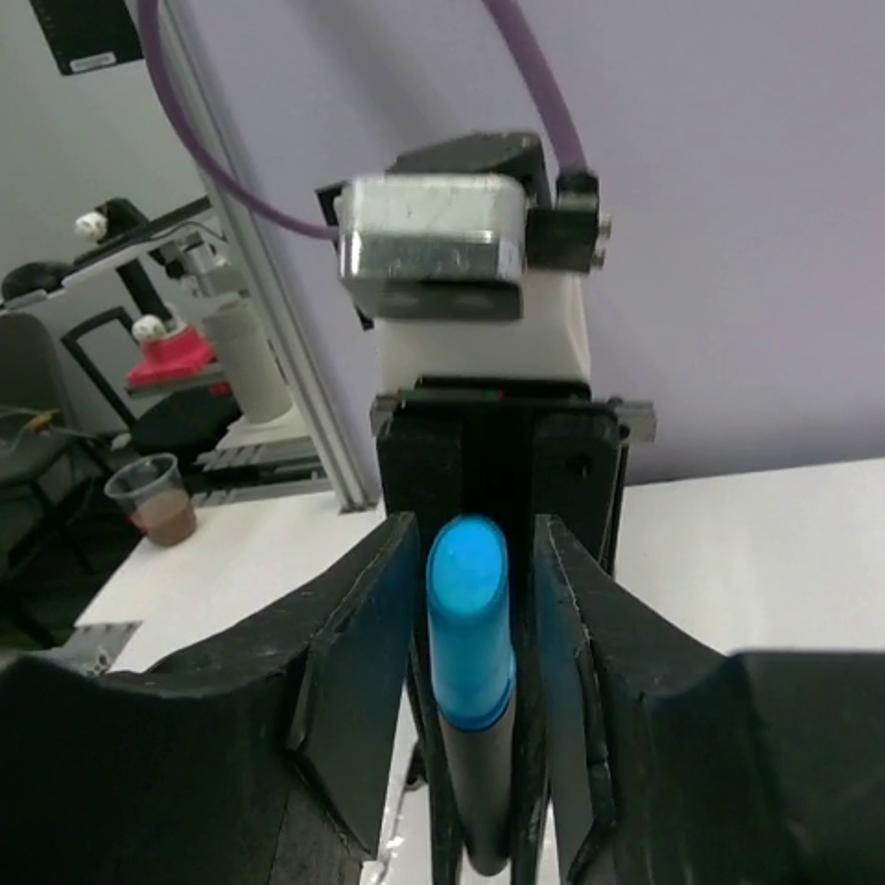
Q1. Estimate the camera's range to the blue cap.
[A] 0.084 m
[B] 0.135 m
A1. B

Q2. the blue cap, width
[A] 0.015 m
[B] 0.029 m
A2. A

